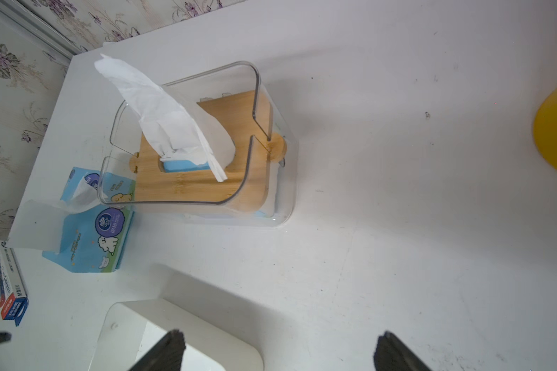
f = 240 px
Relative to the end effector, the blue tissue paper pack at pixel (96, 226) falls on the left.
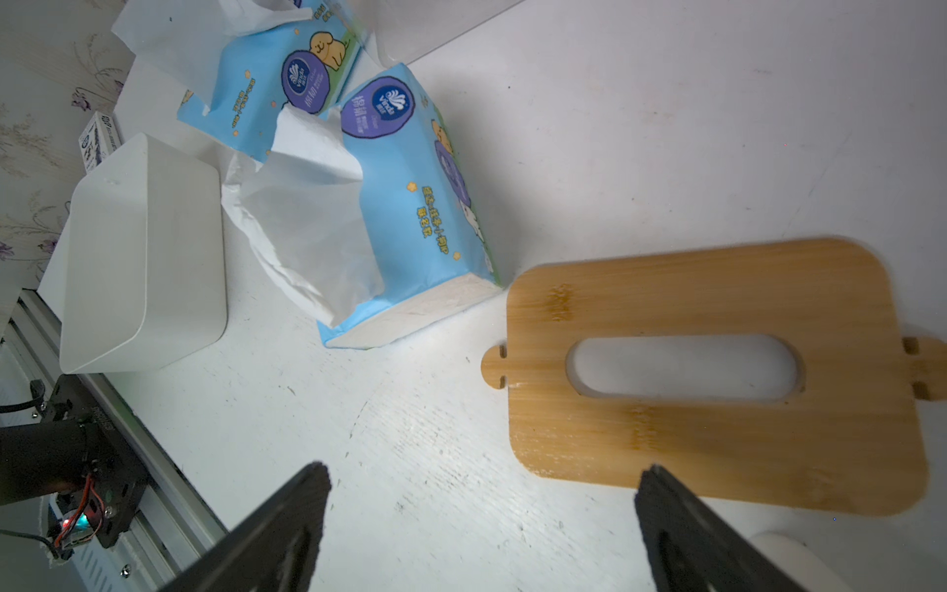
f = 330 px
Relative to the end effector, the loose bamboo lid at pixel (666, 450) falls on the right.
